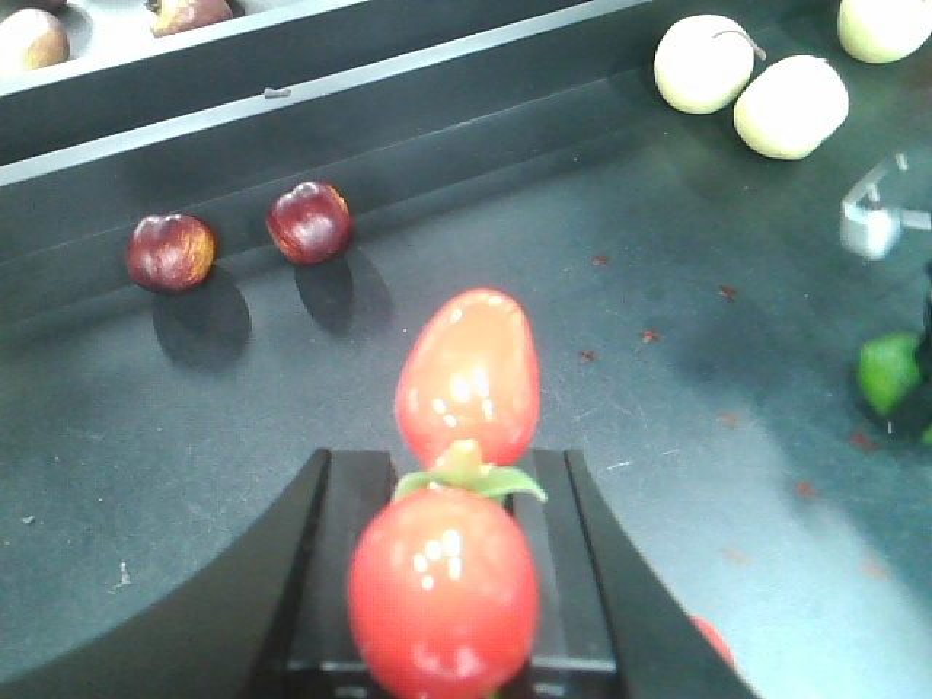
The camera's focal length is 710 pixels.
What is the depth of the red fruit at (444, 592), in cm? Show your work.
True span ≈ 2.1 cm
Edges: (348, 592), (538, 592)
Span in pixels = 538 - 348 = 190 px
Distance from the camera = focal length × true span / span in pixels = 710 × 2.1 / 190 = 7.8 cm
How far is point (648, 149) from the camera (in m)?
0.638
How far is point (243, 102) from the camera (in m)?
0.593
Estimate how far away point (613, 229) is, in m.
0.581
